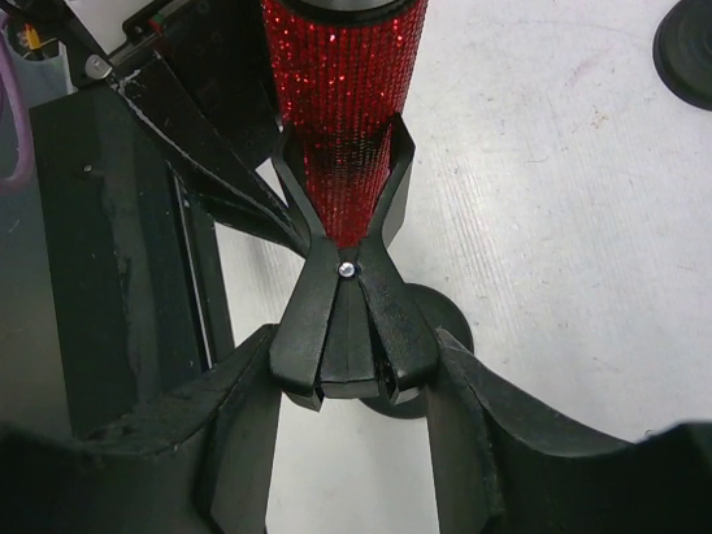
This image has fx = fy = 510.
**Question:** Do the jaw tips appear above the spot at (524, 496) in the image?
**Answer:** yes

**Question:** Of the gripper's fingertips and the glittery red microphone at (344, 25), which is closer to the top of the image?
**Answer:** the glittery red microphone at (344, 25)

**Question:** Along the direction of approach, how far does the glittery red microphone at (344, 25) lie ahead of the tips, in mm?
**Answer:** 33

